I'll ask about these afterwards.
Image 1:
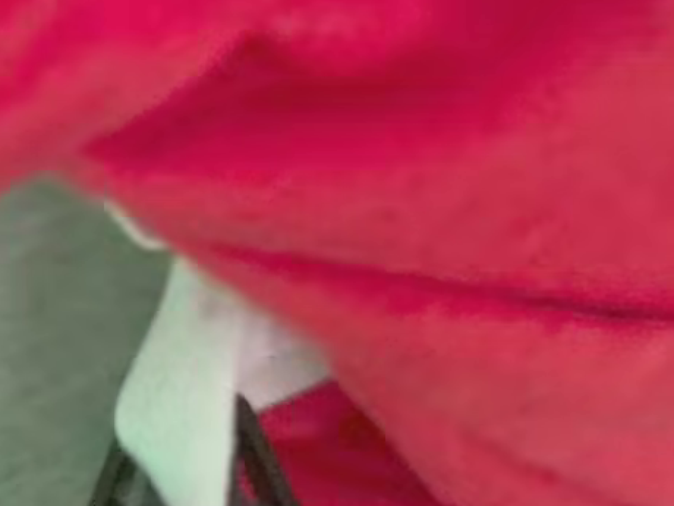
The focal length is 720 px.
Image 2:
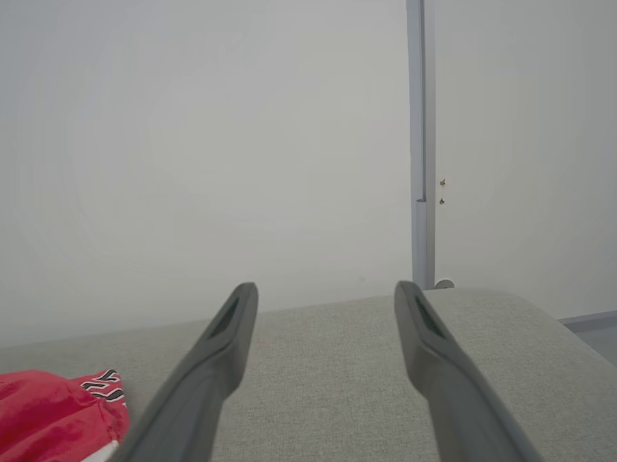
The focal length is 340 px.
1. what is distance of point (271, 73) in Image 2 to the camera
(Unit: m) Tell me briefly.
Approximately 0.561 meters.
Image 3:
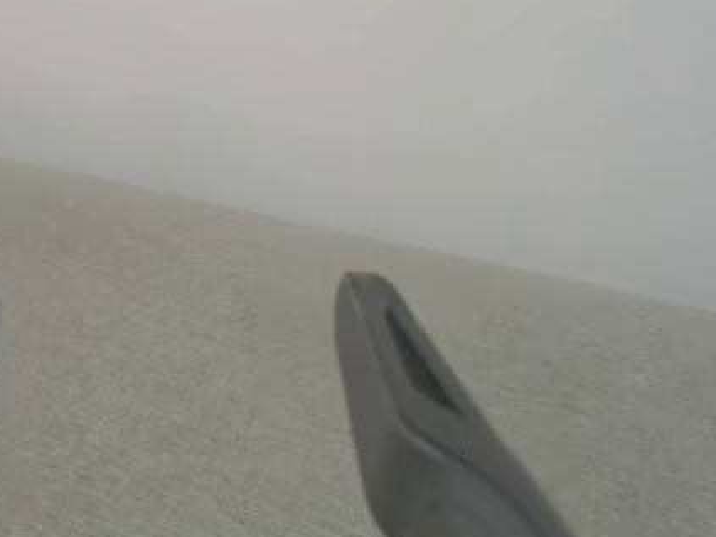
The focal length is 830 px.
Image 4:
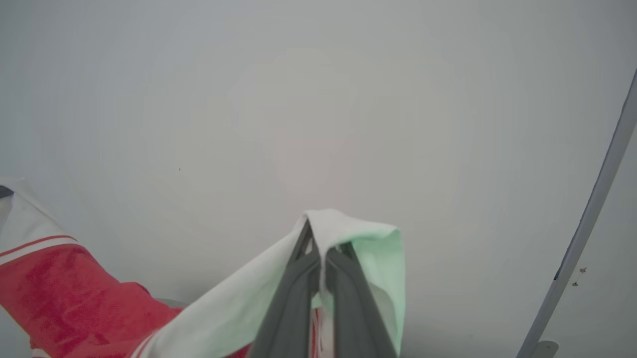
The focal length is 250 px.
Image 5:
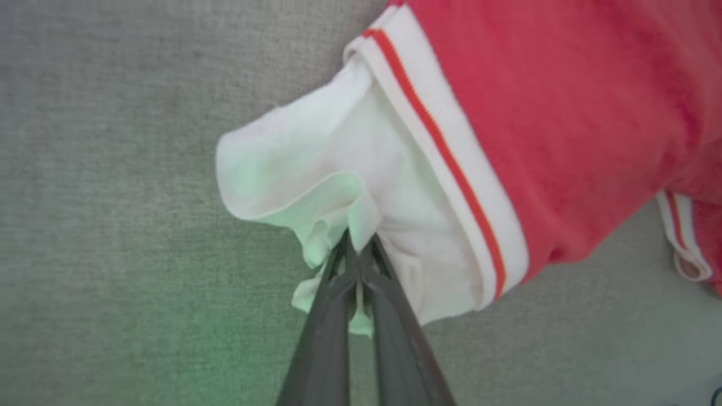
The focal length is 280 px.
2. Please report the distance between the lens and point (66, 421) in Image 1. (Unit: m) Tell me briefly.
About 0.098 meters.
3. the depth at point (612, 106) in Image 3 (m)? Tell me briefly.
About 0.564 meters from the camera.
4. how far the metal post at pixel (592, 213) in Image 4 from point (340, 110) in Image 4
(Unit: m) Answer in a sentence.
They're about 0.477 meters apart.
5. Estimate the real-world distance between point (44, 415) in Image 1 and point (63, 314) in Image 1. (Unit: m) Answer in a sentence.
It comes to 0.015 meters.
